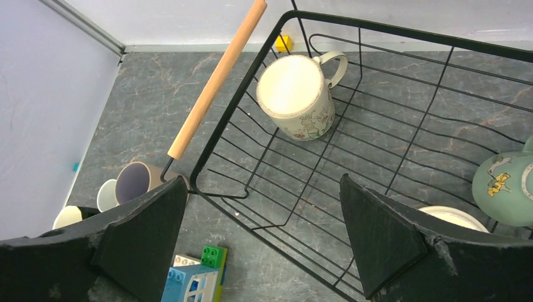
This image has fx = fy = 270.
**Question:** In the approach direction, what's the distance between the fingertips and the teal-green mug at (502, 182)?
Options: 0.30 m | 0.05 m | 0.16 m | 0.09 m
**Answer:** 0.09 m

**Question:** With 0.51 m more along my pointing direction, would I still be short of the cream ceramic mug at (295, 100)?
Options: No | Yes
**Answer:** No

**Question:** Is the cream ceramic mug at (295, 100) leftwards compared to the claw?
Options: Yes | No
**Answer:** No

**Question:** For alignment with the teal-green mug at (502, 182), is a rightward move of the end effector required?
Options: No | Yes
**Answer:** Yes

